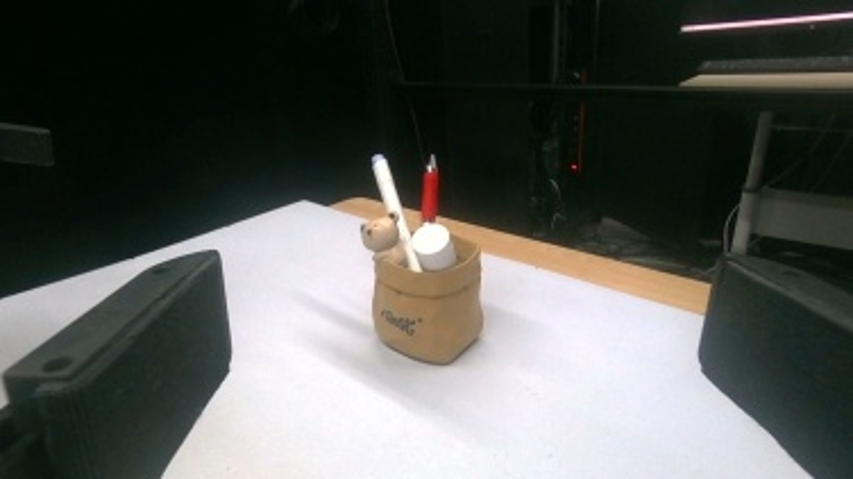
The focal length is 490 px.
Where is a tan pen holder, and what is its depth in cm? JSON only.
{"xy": [427, 307], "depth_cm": 33.8}
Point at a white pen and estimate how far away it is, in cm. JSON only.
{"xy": [379, 164], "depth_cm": 39.9}
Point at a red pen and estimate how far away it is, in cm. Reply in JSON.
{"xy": [429, 180], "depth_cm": 39.1}
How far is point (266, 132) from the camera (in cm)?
141.2
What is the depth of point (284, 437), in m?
0.302
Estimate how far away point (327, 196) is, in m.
1.595
